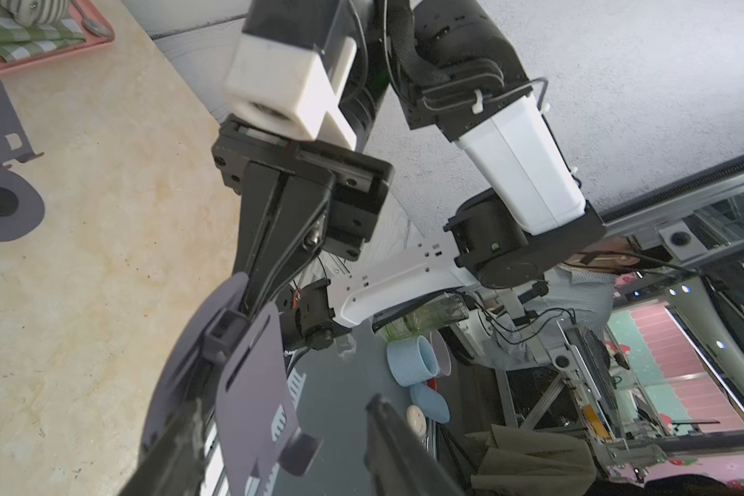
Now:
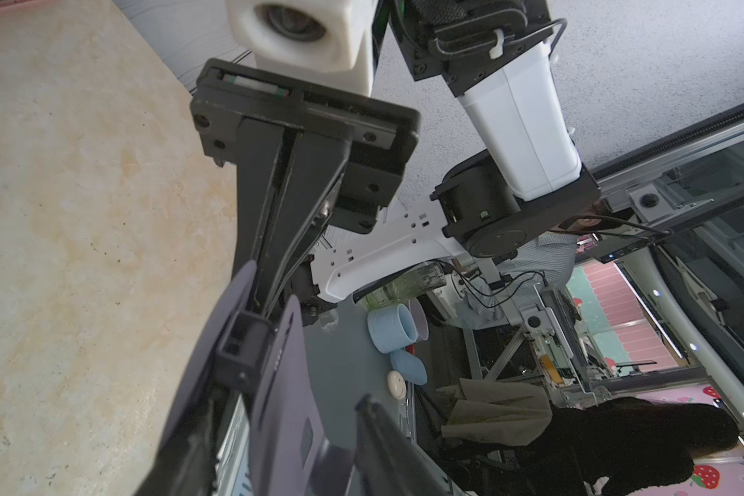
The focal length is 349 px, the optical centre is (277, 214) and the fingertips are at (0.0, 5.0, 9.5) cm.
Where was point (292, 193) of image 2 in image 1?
[281, 223]
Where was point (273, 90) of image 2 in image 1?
[276, 141]
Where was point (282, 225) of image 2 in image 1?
[271, 247]
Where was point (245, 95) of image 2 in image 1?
[253, 144]
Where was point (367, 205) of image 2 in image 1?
[354, 237]
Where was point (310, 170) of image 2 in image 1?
[297, 206]
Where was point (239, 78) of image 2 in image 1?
[250, 130]
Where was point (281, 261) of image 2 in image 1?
[268, 275]
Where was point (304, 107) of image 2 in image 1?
[300, 155]
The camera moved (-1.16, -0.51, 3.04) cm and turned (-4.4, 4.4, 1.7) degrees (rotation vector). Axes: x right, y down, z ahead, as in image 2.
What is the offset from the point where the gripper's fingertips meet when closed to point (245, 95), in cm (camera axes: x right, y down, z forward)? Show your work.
In image 1: (253, 144)
Lens distortion: small, but non-square pixels can throw off triangulation
Depth: about 14.4 cm
Right of the camera: about -1.3 cm
Down from the camera: about -4.6 cm
From the fingertips = (right, down, depth) - fingertips = (-1.3, -4.6, 14.4) - (0.0, 5.0, 9.5) = (-1.3, -9.6, 4.9) cm
Between the fingers? no
